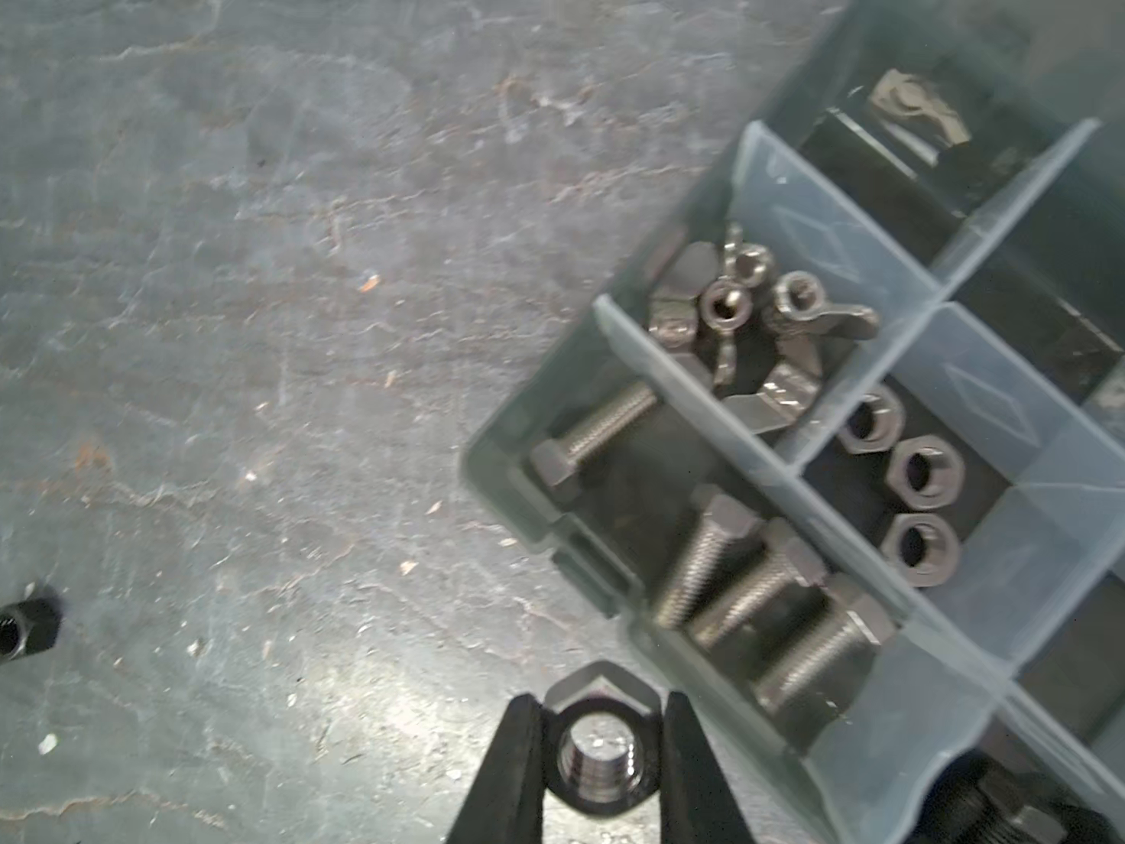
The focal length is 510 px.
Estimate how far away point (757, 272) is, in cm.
17.8
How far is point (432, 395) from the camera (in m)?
0.212
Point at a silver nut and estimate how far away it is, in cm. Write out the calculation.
Position in the image: (928, 466)
Edges: (914, 508), (937, 437)
Apparent size = sqrt((937 - 914)**2 + (508 - 437)**2) = 75 px
True size ~ 2.5 cm
Depth = focal length * true size / apparent size = 510 * 2.5 / 75 = 17.0 cm
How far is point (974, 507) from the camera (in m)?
0.189
